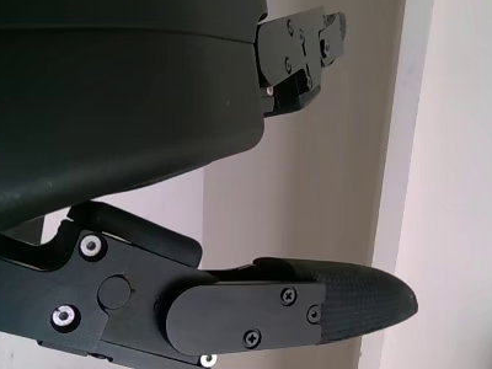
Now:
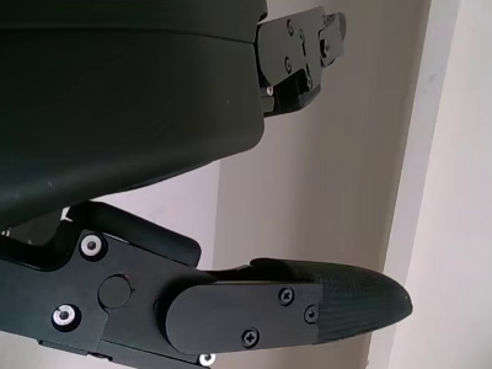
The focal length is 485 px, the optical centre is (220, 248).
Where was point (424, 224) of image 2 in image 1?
[410, 215]
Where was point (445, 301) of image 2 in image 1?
[435, 290]
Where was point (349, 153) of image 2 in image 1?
[332, 148]
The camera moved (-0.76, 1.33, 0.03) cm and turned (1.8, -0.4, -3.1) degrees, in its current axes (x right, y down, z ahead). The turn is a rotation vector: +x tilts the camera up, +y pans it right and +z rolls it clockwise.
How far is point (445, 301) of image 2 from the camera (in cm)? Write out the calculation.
In image 1: (435, 290)
Lens distortion: small
Without the rotation = (435, 290) rotated by (-1.8, 0.4, 3.1) degrees = (437, 317)
Disparity in y = 317 - 301 = 16 px
Pixels from centre = 317 - 248 = 69 px
Depth = (focal length × move down - pixels from centre × move ahead) / disparity = (485 × 1.33 - 69 × 0.03) / 16 = (645.05 - 2.07) / 16 = 642.98 / 16 = 40.2 cm
